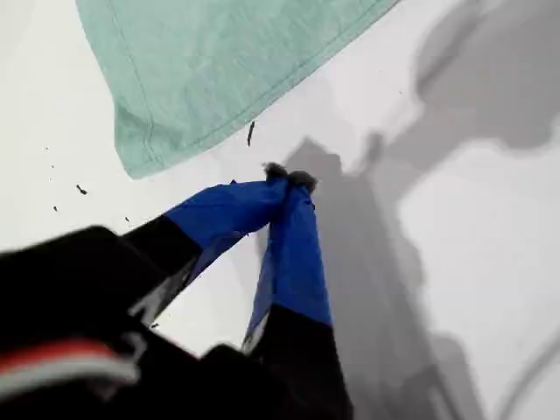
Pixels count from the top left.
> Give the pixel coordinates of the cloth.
(219, 60)
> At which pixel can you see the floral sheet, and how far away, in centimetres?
not in the image
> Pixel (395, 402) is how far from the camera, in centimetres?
approximately 17.7 cm
